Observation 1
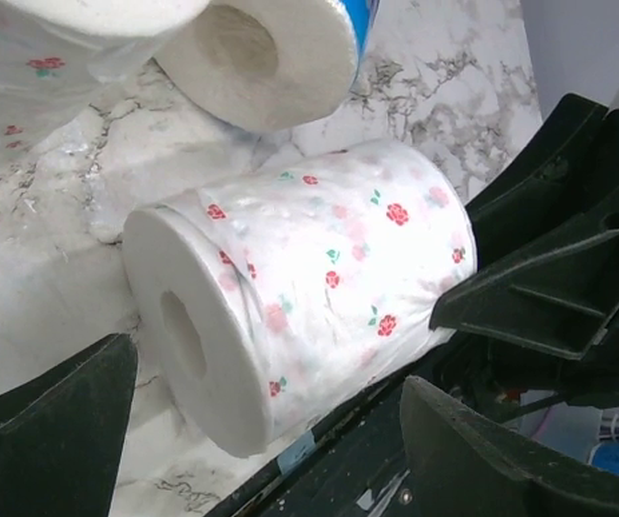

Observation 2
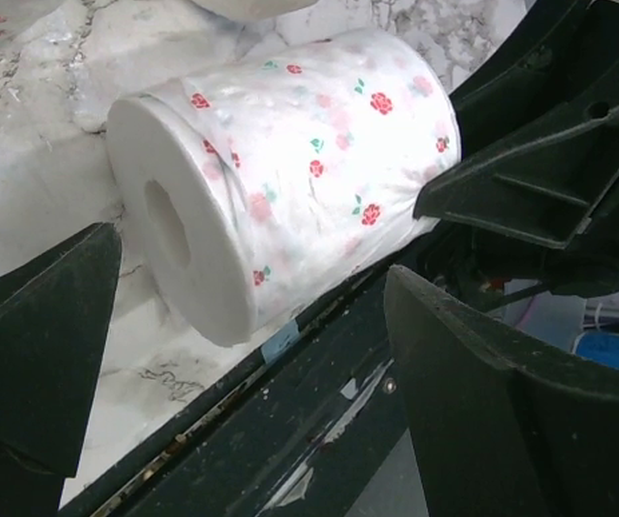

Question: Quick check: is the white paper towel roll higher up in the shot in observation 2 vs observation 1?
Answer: yes

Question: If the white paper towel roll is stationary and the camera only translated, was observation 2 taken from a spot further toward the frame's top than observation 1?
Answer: no

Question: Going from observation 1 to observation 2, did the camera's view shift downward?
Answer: yes

